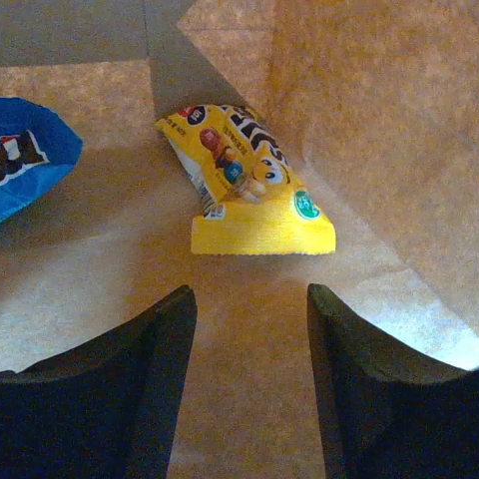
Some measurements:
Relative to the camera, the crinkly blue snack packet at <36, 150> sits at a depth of 17.1 cm.
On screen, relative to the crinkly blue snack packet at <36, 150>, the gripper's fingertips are lower.
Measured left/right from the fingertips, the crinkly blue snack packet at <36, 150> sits 9.5 cm left.
